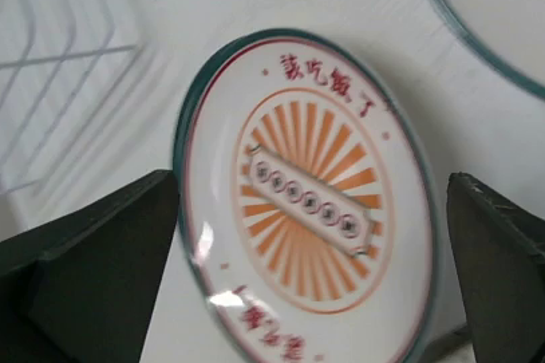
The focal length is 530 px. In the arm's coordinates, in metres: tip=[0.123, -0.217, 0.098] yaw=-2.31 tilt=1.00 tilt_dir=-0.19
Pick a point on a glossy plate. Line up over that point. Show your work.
Glossy plate: pixel (307, 220)
Where the gripper would land: (454, 150)
Gap right in the image ≈ -0.086 m
Gap up in the image ≈ -0.046 m
Image right, in the arm's axes = (cos(yaw), sin(yaw)) = (cos(-2.31), sin(-2.31)) = (-0.674, -0.739)
Image up, in the arm's axes = (-sin(yaw), cos(yaw)) = (0.739, -0.674)
Move = gap right × image right + gap up × image up = -0.086 × (-0.674, -0.739) + (-0.046) × (0.739, -0.674) = (0.024, 0.095) m
Goal = tip + move = (0.123, -0.217) + (0.024, 0.095) = (0.147, -0.122) m
Distance to move = √(0.024² + 0.095²) = 0.098 m
Lined up to begin with (within 0.02 m)? 0.098 ≥ 0.02, so no
